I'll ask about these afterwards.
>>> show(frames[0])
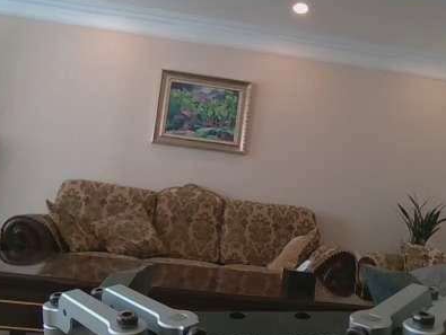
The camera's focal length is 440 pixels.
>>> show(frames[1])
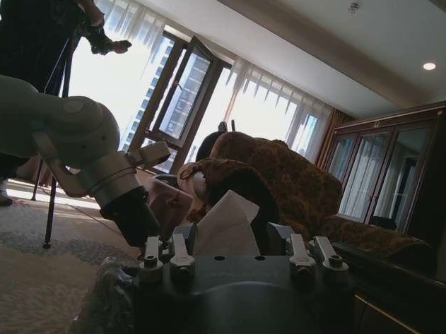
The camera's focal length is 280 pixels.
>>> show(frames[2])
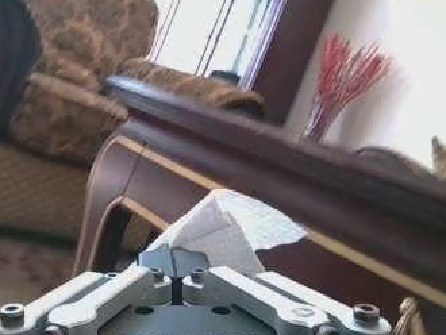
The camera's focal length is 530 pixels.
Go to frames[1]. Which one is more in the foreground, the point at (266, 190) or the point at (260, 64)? The point at (266, 190)
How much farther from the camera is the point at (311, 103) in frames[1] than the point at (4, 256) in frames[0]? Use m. 2.04m
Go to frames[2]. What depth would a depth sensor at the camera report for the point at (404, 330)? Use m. 0.57m
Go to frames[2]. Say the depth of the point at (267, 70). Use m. 3.08m
